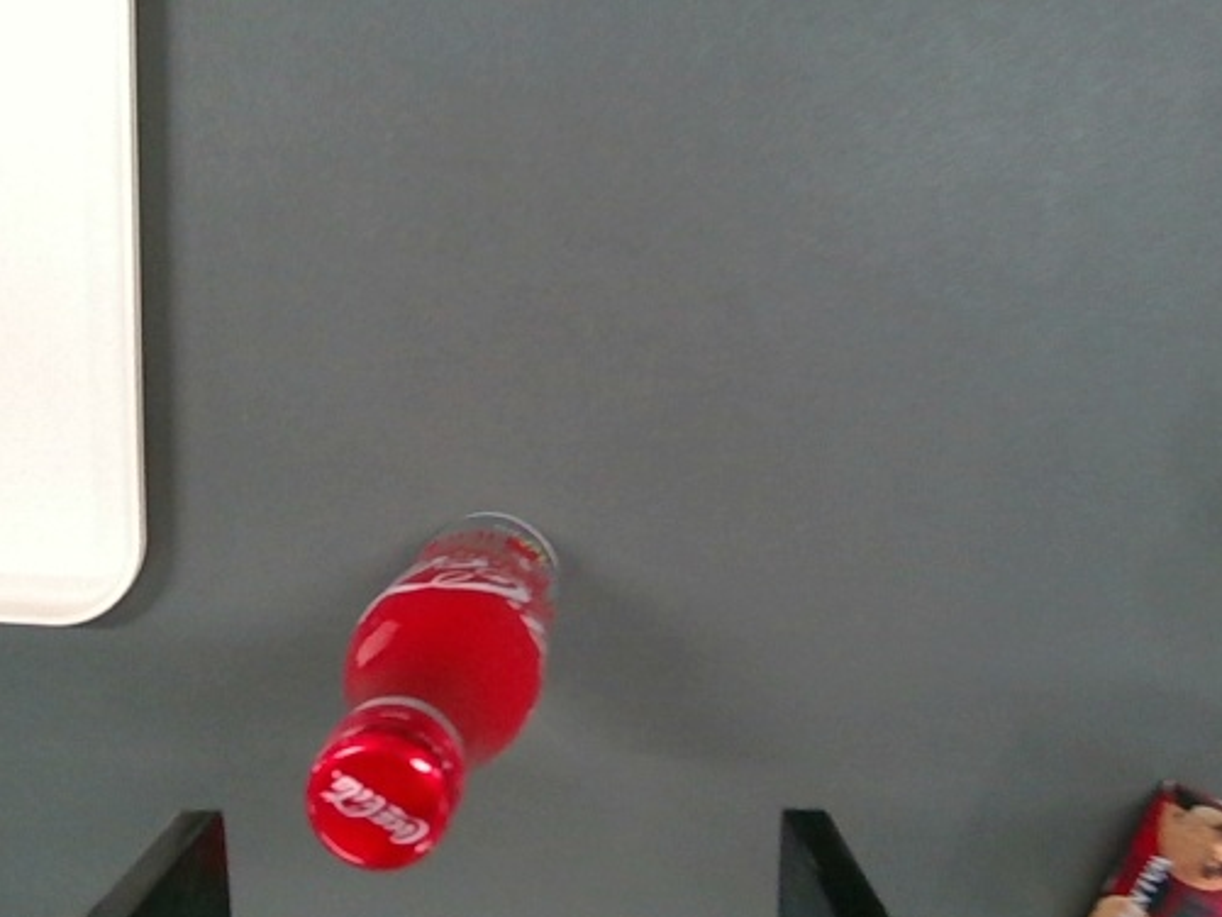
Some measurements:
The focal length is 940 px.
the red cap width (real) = 3.0 cm.
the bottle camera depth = 23.7 cm.
